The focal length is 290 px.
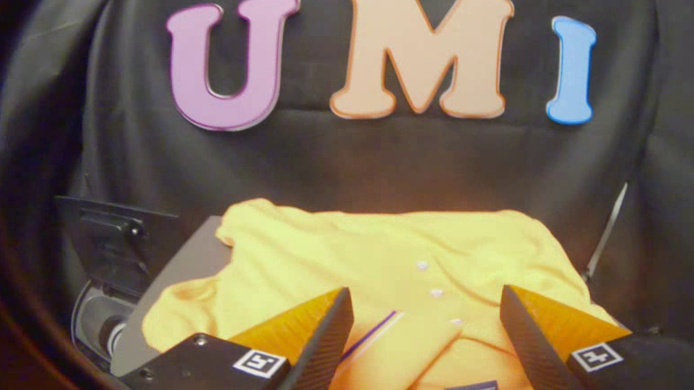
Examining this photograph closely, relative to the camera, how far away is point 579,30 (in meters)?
0.40

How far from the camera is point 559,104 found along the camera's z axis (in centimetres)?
47.5

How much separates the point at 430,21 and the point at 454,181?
35.7 cm

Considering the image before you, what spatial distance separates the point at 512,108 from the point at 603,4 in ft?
1.54

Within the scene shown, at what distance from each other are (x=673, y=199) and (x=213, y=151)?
48.15 inches

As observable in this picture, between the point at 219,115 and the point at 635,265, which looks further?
the point at 635,265

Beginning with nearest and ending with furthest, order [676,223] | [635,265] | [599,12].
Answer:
[599,12] < [676,223] < [635,265]

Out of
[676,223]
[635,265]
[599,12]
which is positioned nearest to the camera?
[599,12]

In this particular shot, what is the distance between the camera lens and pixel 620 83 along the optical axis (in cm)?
44.7

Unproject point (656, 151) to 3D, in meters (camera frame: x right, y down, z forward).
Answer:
(0.904, -0.127, 0.498)

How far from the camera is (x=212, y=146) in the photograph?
0.56 metres

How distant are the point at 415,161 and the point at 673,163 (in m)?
0.80

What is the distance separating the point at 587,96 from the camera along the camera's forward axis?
18.56 inches

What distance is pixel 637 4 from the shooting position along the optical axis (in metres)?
0.33

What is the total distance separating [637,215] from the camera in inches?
23.18

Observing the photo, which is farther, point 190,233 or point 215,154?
point 190,233

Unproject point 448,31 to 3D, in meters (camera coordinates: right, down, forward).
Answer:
(0.157, -0.323, 0.410)

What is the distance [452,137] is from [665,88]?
77.2 cm

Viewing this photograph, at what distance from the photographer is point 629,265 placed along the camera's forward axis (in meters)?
0.62

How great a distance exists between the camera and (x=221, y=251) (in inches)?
11.46

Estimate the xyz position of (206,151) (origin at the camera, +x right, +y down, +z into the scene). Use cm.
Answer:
(-30.2, -9.2, 56.5)

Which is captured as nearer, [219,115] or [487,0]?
[487,0]

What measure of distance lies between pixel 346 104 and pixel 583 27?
58.0 centimetres
